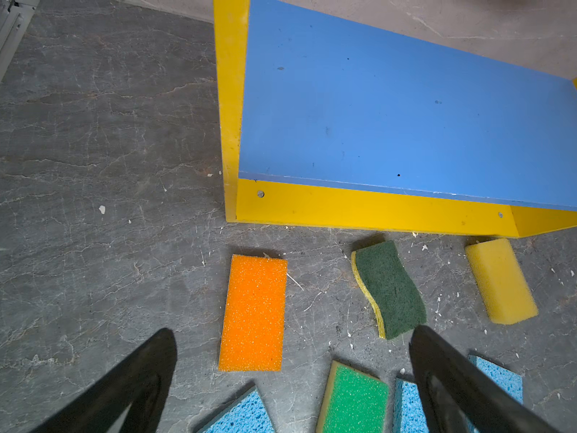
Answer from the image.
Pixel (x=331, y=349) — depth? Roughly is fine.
~31 cm.
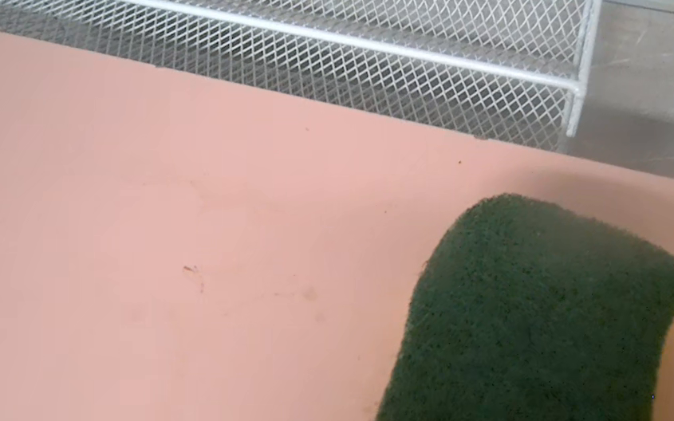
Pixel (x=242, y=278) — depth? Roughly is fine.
~18 cm.
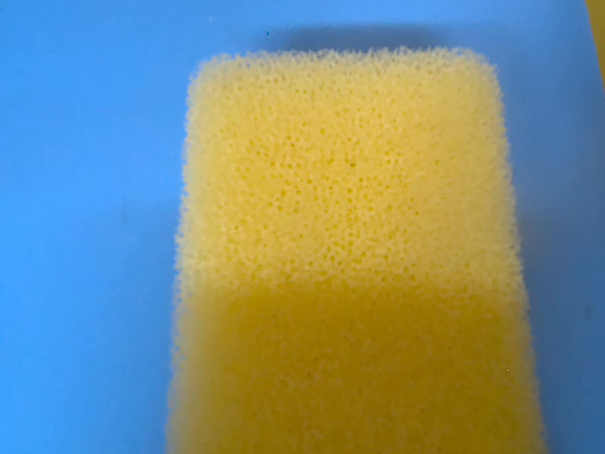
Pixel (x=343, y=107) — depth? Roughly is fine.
~9 cm.
